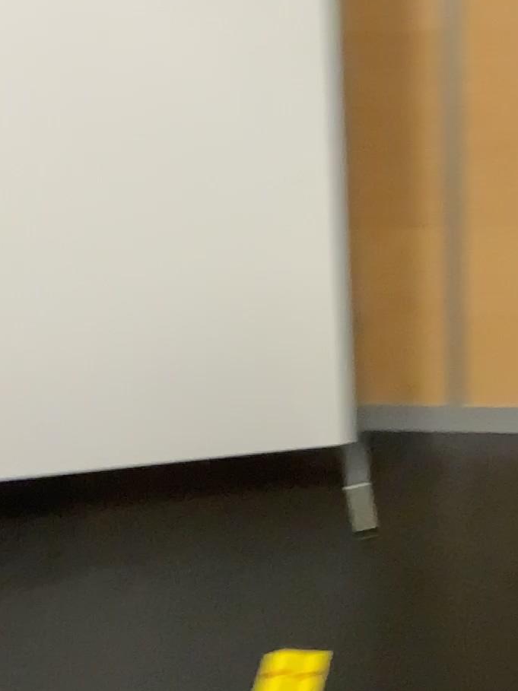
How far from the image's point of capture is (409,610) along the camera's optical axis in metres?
2.52

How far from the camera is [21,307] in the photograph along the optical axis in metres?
2.74

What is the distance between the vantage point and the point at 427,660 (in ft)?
7.73

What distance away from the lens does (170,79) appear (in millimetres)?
2570

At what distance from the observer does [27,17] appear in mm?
2502

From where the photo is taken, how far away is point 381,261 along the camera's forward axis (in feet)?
10.0

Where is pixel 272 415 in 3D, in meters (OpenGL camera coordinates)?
(0.03, -0.17, -2.91)

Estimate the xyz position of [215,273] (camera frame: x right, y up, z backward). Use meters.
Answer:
(-0.10, 0.16, -2.75)

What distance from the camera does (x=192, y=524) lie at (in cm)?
289

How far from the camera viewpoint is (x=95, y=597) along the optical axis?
2.64 meters

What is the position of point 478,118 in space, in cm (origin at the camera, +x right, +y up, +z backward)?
(53, 55, -291)

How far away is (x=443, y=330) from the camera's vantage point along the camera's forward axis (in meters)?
3.16
